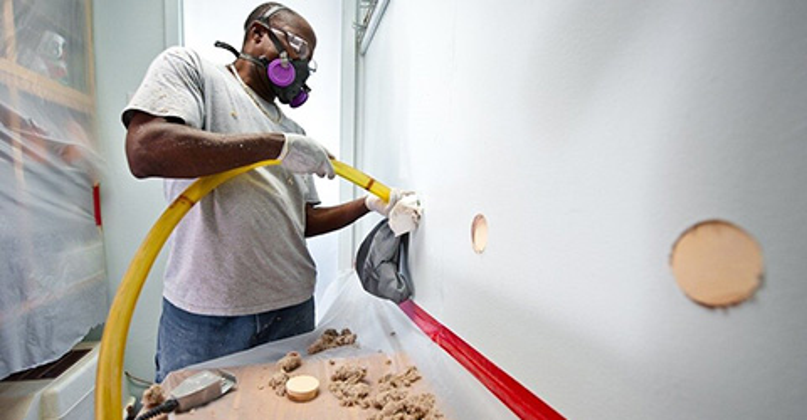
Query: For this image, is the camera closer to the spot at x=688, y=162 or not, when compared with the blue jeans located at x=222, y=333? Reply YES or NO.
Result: YES.
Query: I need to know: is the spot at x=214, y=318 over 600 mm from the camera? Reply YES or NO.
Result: YES.
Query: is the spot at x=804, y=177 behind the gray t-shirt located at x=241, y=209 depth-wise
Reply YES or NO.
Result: NO.
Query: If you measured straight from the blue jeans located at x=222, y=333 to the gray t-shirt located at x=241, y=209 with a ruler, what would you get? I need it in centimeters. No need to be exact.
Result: Around 30 cm.
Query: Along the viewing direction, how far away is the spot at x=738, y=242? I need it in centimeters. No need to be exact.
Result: Around 36 cm.
